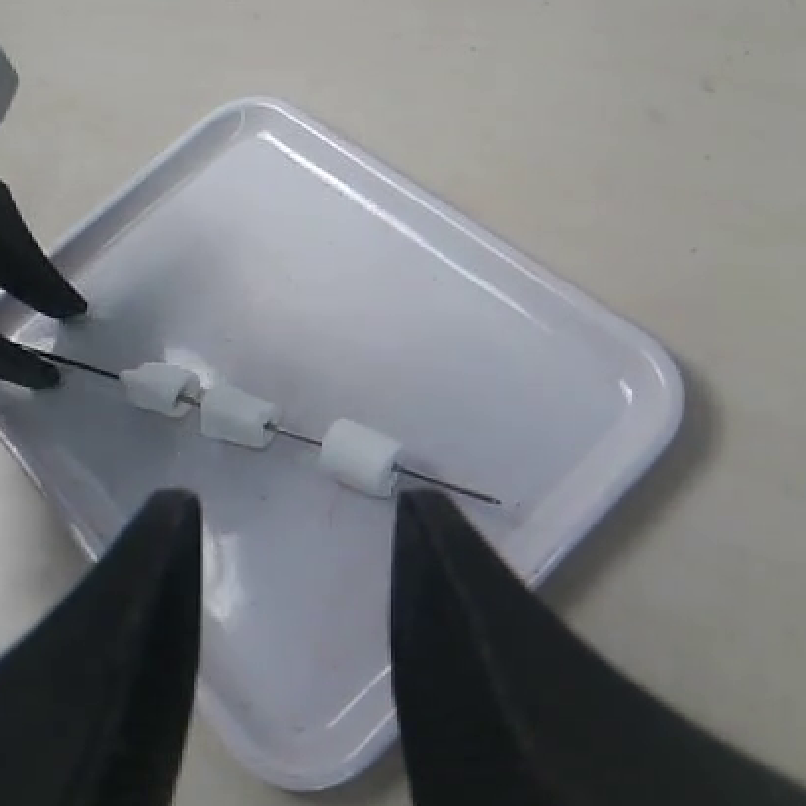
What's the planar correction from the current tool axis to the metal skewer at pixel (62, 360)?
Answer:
left 0.10 m, down 0.10 m
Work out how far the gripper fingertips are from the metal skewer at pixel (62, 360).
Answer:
0.31 m
